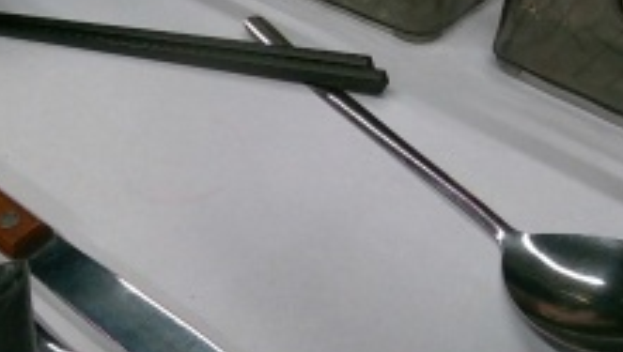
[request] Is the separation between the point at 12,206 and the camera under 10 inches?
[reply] Yes
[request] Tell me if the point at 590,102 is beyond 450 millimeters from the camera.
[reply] No
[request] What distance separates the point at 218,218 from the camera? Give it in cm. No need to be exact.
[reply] 17 centimeters
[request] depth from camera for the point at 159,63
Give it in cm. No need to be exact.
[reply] 23 centimeters
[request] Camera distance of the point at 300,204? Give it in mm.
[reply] 178 millimeters
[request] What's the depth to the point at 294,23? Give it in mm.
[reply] 246 millimeters
